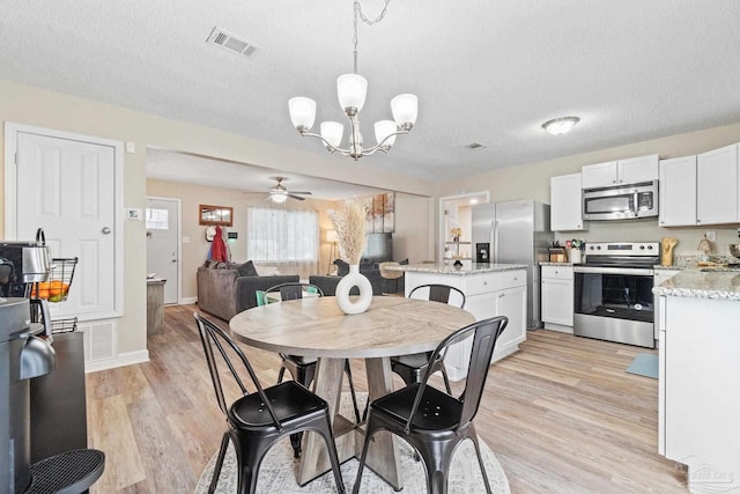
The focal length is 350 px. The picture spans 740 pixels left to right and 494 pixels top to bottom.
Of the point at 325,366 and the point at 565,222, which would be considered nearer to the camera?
the point at 325,366

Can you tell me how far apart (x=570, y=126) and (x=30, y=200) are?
4685 mm

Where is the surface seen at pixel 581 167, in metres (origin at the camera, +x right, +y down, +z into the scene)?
(2.78, -1.05, 4.66)

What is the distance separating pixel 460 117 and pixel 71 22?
2.92 meters

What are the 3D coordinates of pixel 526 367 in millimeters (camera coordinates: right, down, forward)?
(1388, 1065, 3131)

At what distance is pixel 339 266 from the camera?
223 inches

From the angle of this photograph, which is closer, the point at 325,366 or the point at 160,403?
the point at 325,366

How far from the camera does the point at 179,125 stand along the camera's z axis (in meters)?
3.47

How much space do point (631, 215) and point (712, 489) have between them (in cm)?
326

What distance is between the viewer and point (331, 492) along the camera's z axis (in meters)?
1.55

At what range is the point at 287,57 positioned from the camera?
91.2 inches

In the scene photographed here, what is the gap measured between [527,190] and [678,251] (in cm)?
190

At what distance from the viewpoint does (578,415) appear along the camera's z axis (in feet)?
7.33

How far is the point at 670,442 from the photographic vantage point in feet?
5.33

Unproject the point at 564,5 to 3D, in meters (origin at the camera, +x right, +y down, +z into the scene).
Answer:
(1.02, -1.26, 1.84)

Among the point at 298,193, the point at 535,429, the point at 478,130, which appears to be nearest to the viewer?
the point at 535,429

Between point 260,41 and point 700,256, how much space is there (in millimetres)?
4690

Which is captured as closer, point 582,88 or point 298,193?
point 582,88

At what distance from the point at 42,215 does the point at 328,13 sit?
8.94ft

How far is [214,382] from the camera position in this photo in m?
1.33

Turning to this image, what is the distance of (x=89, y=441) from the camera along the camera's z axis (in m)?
1.89

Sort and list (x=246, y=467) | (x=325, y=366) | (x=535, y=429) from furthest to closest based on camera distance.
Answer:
(x=535, y=429) → (x=325, y=366) → (x=246, y=467)

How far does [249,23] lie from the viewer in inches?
78.0
